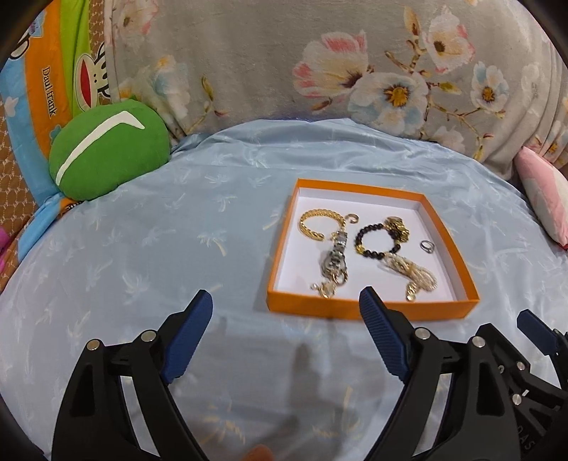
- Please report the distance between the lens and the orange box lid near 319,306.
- 16.5 cm
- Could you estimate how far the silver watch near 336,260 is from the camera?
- 21.6 cm
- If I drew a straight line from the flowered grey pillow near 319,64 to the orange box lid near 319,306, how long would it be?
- 49.5 cm
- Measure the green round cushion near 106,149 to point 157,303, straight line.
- 43.0 cm
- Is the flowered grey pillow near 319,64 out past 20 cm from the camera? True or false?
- true
